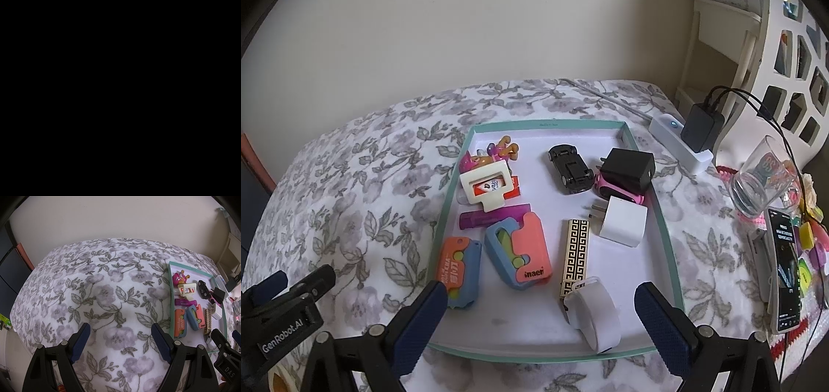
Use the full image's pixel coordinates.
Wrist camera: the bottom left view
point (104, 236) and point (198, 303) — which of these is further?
point (104, 236)

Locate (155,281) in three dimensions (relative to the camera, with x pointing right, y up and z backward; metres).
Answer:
(0.110, 0.058, -0.271)

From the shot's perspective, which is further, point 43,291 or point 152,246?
point 152,246

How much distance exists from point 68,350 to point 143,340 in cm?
16.7

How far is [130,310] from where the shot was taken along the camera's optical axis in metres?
0.231

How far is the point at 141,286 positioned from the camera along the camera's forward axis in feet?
0.873

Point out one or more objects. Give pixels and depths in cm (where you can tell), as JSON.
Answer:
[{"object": "tray", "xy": [170, 301]}, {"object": "floral blanket", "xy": [105, 294], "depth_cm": 26.4}]

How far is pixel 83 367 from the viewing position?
164 mm

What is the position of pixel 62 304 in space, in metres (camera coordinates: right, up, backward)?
(-0.185, -0.018, -0.259)

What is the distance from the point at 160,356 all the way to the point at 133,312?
0.130m

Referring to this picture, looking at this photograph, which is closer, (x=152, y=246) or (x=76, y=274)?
(x=76, y=274)

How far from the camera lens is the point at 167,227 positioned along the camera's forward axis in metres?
0.332

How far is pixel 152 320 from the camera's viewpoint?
0.212m

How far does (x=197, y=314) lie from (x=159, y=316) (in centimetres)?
11.0

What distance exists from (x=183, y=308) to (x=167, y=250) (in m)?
0.301

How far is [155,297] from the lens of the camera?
0.242 m

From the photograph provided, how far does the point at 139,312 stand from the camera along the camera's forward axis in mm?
226

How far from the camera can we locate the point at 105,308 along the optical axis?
0.240 meters
